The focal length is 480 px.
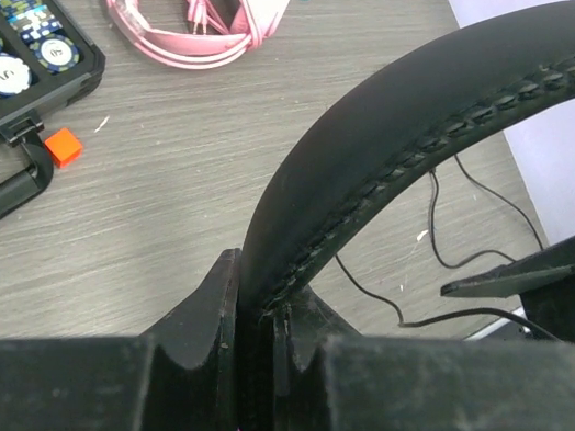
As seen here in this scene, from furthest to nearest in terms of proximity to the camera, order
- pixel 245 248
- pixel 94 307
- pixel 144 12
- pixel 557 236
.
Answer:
pixel 557 236
pixel 144 12
pixel 94 307
pixel 245 248

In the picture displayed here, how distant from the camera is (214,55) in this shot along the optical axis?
0.537 metres

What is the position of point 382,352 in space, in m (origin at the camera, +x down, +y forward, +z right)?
(0.010, 0.035, 0.007)

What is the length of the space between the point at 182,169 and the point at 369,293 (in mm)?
279

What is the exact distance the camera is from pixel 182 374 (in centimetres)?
4.0

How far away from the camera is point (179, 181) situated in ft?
1.690

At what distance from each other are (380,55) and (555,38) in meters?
0.705

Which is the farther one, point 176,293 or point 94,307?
point 176,293

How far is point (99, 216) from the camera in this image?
0.462m

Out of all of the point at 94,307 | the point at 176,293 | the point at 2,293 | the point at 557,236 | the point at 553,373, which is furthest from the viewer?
the point at 557,236

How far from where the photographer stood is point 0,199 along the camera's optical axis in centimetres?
40.0

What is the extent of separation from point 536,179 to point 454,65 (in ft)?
2.848

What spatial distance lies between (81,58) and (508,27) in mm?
452

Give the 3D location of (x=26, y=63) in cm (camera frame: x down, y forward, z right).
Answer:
(-13.9, 41.3, -23.8)

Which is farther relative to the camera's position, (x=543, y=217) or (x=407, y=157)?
(x=543, y=217)

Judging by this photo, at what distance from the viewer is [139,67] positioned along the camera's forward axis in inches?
20.73

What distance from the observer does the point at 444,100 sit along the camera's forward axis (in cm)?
7.7

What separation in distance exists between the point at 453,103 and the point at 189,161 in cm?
47.4

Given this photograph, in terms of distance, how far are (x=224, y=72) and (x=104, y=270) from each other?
0.283 metres

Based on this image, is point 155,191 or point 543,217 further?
point 543,217

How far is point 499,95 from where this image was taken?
0.074 meters

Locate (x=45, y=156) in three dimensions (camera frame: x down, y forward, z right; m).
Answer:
(-0.055, 0.424, -0.224)

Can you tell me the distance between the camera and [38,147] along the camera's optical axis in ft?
1.372
